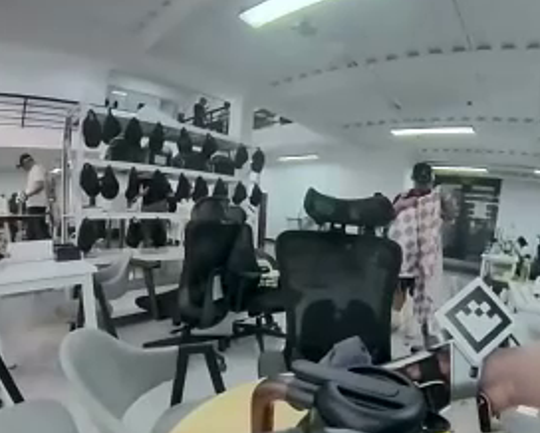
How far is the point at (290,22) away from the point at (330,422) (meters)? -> Approximately 3.30 m
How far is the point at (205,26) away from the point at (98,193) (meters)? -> Approximately 1.94 m
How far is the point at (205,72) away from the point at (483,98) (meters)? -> Approximately 3.55 m
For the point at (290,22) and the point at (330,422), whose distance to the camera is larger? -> The point at (290,22)
